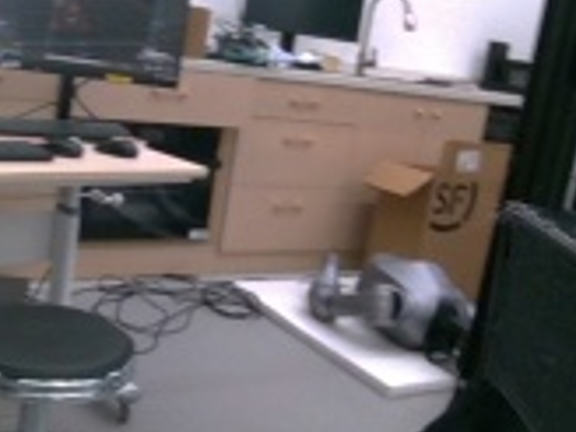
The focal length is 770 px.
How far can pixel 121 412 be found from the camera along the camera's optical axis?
1.865 metres

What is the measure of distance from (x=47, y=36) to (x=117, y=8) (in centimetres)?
19.8

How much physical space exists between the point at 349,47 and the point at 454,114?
58.1 centimetres

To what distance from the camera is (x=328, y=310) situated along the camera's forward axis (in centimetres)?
264.7

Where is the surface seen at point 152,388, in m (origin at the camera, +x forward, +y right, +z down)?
(2.089, -0.379, 0.479)

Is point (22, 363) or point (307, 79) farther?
point (307, 79)

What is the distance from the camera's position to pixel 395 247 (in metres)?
3.206

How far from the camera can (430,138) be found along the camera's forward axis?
356.1 centimetres

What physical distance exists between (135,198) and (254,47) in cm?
79.1

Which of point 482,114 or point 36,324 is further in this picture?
point 482,114

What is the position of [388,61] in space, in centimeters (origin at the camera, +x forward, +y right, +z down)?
(391.6, 47.3, -76.4)

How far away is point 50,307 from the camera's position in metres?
1.372

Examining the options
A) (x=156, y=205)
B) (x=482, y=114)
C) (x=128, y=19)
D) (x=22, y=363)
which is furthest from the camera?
(x=482, y=114)

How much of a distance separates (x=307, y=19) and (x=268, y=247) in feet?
3.609

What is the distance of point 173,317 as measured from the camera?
261.5cm

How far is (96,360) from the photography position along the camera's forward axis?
119.3cm

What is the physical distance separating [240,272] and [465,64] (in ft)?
5.990

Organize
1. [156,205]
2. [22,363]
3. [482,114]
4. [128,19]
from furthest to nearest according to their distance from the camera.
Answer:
[482,114]
[156,205]
[128,19]
[22,363]

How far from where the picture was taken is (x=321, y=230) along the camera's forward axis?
3.338m

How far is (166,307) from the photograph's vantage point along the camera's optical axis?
269.8 cm

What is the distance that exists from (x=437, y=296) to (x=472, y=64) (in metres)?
2.050

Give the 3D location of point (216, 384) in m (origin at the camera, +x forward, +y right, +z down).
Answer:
(2.186, -0.212, 0.484)

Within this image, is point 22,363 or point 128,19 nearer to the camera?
point 22,363
